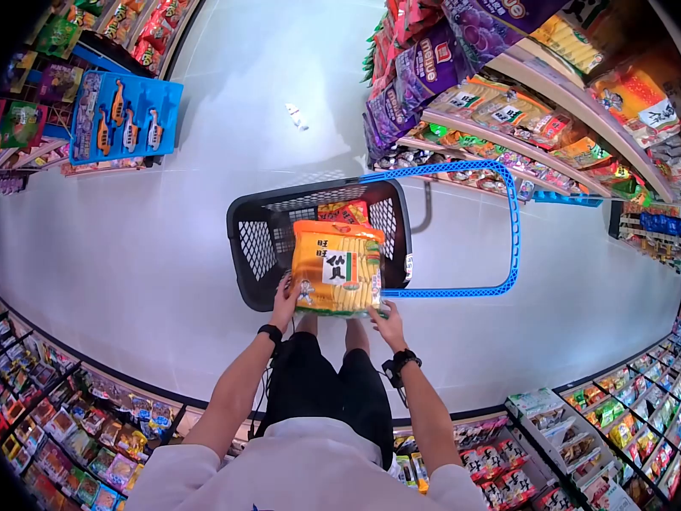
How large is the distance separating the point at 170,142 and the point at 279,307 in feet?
3.584

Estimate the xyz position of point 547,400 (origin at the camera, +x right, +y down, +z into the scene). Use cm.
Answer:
(153.0, 108.3, 126.4)

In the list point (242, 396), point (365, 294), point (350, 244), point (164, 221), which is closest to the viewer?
point (242, 396)

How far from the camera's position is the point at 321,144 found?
117.5 cm

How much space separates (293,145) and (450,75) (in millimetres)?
991

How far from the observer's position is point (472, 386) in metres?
1.491

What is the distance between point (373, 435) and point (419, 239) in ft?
3.328

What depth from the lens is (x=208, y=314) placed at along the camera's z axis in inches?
53.73

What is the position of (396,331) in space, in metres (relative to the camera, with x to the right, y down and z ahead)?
(0.125, 0.172, 0.570)

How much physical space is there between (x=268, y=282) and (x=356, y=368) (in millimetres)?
488

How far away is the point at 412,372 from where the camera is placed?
0.468 metres

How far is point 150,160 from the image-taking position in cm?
113.6

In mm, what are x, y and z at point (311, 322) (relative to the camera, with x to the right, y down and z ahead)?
(-115, 259, 988)

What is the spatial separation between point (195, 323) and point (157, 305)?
26.9cm

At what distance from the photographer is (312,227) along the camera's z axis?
2.581ft

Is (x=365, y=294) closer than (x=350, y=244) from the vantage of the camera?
Yes

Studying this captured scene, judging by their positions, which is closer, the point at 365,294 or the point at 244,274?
the point at 365,294

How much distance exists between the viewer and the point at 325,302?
2.162 feet

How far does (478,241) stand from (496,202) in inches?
9.47

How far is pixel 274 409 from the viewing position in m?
0.502

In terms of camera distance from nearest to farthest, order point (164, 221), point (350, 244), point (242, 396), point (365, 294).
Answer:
point (242, 396), point (365, 294), point (350, 244), point (164, 221)

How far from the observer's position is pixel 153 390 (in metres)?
1.254
